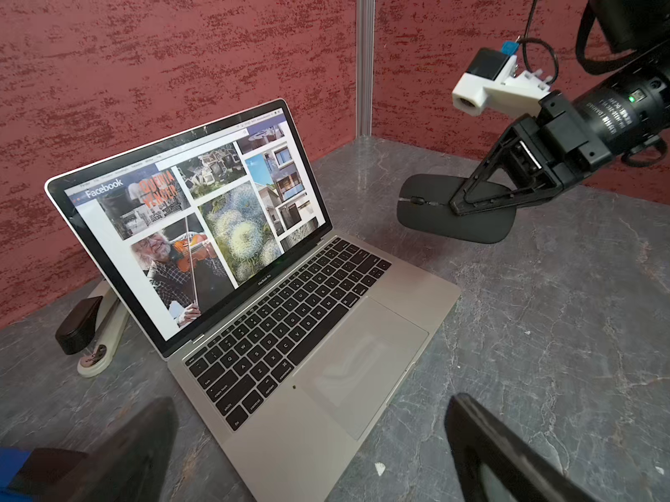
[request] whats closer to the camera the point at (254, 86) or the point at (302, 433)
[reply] point at (302, 433)
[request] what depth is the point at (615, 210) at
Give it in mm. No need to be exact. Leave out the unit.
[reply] 498
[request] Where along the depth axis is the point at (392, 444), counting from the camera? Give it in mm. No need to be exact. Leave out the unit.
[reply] 258
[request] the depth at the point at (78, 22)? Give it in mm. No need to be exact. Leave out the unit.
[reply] 332
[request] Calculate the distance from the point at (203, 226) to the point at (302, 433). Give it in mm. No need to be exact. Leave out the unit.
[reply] 240
